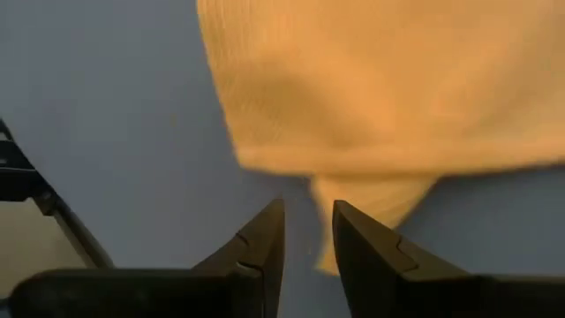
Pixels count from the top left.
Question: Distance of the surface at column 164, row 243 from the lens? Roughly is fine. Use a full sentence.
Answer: The z-distance from the camera to the surface at column 164, row 243 is 182 mm.

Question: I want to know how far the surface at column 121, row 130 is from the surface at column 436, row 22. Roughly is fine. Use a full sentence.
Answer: The surface at column 121, row 130 and the surface at column 436, row 22 are 213 mm apart.

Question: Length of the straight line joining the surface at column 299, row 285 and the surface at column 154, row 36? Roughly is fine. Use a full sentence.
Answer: A straight line from the surface at column 299, row 285 to the surface at column 154, row 36 would be 210 mm long.

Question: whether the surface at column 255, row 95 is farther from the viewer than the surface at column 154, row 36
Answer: no

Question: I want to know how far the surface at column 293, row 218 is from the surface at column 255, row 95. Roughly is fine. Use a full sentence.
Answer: Taking depth into account, the surface at column 293, row 218 and the surface at column 255, row 95 are 69 mm apart.

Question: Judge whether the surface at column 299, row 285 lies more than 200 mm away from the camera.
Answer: no

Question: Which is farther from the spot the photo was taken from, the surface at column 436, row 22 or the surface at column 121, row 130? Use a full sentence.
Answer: When the surface at column 436, row 22 and the surface at column 121, row 130 are compared by camera distance, the farther is the surface at column 121, row 130.

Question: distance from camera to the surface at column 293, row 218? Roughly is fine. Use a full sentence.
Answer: The camera depth at the surface at column 293, row 218 is 158 mm.

